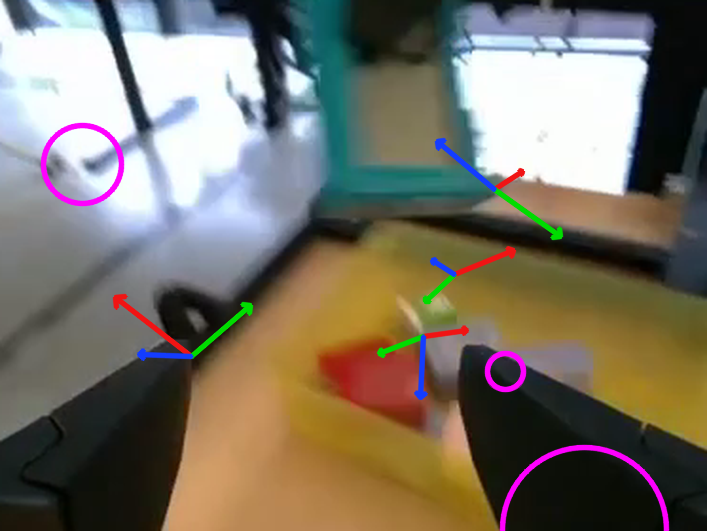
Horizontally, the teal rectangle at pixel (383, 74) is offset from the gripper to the right.
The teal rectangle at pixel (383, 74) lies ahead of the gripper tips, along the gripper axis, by 3.9 cm.
